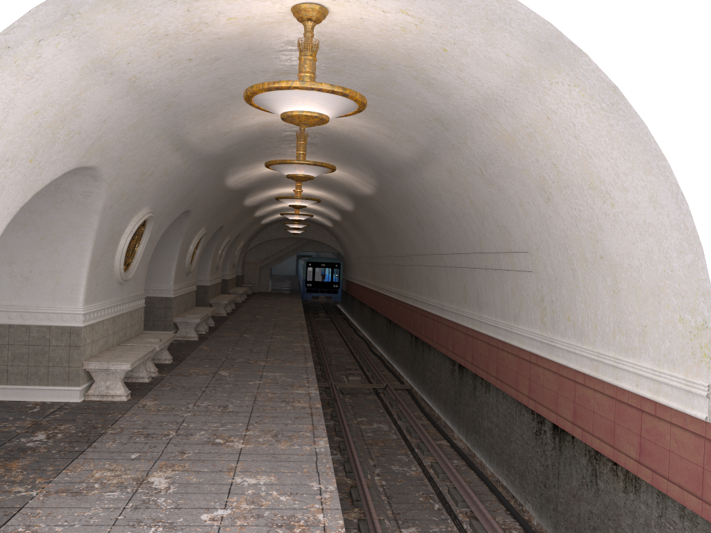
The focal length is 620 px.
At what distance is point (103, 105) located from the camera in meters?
5.56

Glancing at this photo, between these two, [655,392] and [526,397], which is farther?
[526,397]

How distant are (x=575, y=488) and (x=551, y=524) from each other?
79 centimetres

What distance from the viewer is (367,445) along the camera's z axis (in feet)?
34.2

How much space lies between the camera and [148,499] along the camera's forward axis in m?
4.91

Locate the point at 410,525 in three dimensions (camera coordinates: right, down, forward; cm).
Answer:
(65, 308, 732)

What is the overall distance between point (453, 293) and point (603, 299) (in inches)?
215

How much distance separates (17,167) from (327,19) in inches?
112

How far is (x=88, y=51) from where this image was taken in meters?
4.56

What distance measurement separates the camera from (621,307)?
5.37 metres

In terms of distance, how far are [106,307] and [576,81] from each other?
280 inches

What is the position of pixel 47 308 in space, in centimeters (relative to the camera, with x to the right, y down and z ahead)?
(-394, 54, 787)

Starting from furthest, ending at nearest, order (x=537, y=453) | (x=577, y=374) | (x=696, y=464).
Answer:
(x=537, y=453), (x=577, y=374), (x=696, y=464)

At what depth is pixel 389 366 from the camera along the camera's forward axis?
58.6ft

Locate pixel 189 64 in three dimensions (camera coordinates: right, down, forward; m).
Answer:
(-1.56, -1.90, 5.79)

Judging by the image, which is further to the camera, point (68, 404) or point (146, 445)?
point (68, 404)

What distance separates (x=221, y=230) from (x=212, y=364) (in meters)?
8.71

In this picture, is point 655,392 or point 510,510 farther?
point 510,510

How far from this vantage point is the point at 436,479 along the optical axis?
8.60m

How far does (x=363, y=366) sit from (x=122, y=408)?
10.5 meters

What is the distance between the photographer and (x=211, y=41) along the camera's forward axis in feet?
17.9

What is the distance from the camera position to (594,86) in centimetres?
426

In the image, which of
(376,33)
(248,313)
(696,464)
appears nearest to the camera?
(696,464)
